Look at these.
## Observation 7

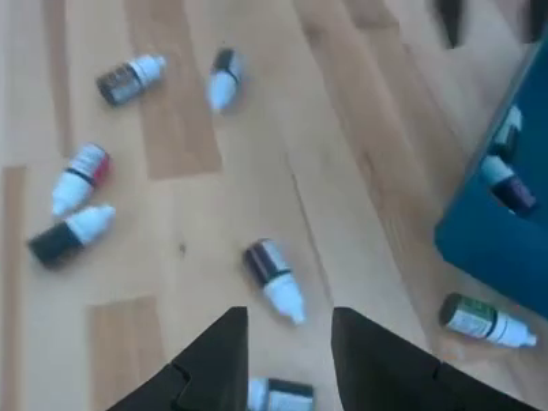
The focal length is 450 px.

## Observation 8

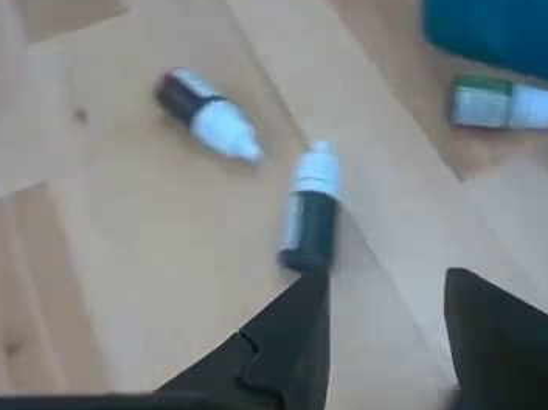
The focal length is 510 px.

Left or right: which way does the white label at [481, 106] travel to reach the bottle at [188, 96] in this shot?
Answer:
left
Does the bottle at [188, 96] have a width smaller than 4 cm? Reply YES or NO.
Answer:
YES
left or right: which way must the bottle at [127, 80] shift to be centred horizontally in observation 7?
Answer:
right
